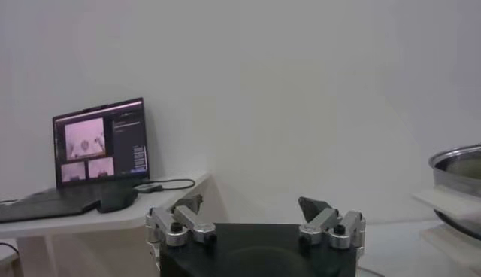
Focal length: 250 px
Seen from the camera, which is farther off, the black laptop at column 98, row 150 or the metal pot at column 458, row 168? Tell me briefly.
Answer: It would be the black laptop.
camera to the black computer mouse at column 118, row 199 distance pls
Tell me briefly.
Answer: I'd say 19.7 inches.
